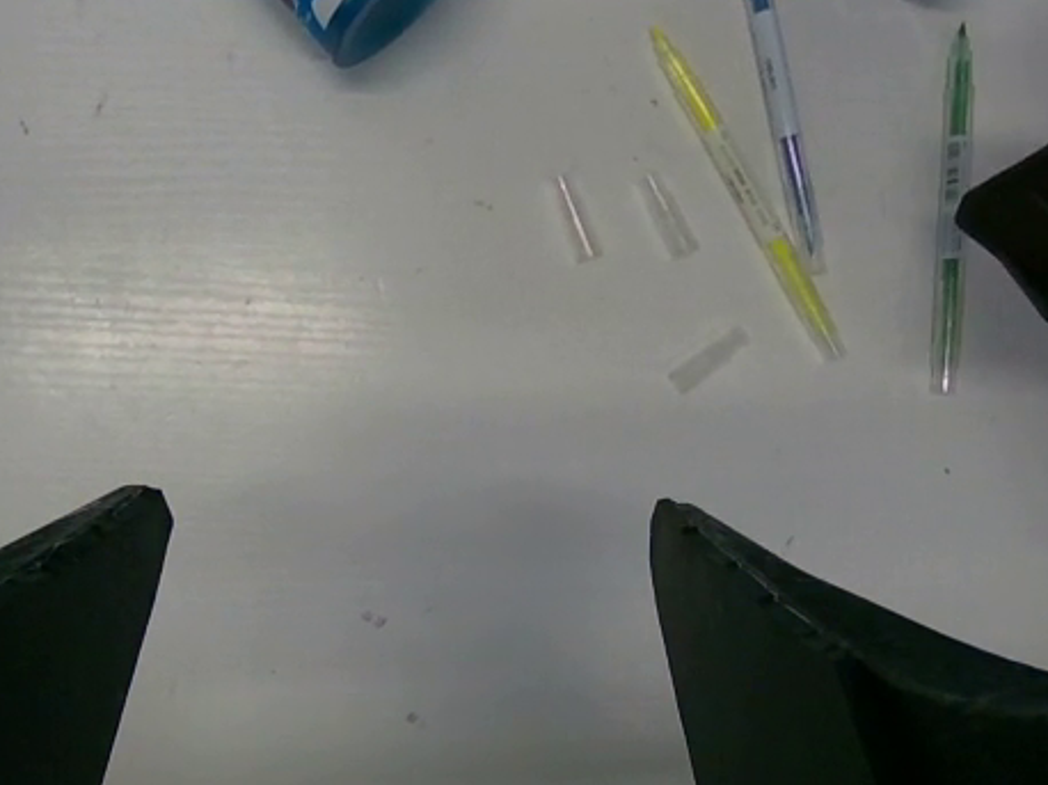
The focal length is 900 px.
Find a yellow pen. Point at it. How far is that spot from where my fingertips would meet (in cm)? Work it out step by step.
Where the fingertips would meet: at (402, 514), depth ≈ 14.9 cm
Yellow pen: at (763, 220), depth ≈ 34.3 cm
Forward = object depth - fingertip depth = 34.3 - 14.9 = 19.4 cm
Right of the fingertips ≈ 13.0 cm
Down from the fingertips ≈ -9.0 cm
Total distance = sqrt(forward^2 + right^2 + down^2) = sqrt(19.4^2 + 13.0^2 + (-9.0)^2) = 25.0 cm
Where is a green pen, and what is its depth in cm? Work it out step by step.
Position in the image: (959, 62)
Edges: (944, 393), (963, 27)
Apparent size = sqrt((963 - 944)^2 + (393 - 27)^2) = 366 px
Physical size ≈ 14.4 cm
Depth = focal length * physical size / apparent size = 900 * 14.4 / 366 = 35.4 cm
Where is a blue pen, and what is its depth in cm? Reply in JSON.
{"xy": [767, 37], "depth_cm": 33.9}
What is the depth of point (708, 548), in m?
0.119
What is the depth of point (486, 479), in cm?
33.9
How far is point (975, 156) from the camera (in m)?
0.355
